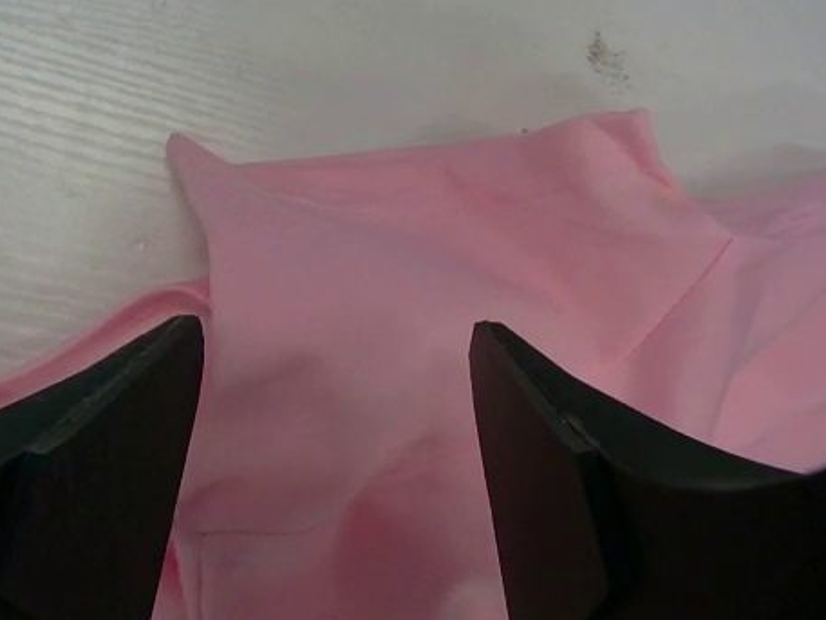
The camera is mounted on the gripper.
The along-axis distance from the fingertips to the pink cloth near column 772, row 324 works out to 68 mm.
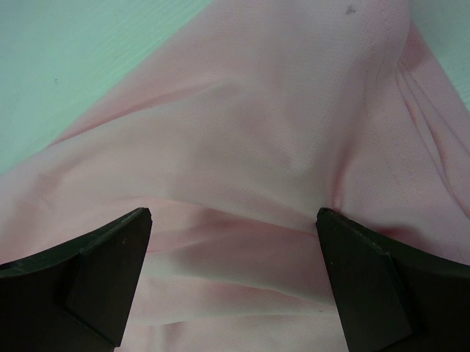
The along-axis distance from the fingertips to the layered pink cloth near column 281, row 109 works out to 42 mm.
